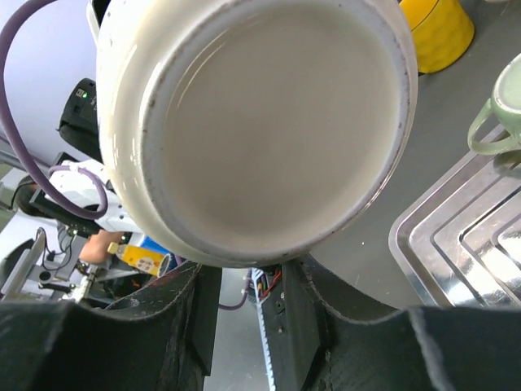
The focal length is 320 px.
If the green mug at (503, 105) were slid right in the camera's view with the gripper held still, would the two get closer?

no

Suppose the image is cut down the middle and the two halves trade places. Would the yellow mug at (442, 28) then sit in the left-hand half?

yes

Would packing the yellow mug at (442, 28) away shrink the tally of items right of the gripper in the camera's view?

yes

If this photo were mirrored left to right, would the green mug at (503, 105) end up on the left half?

yes

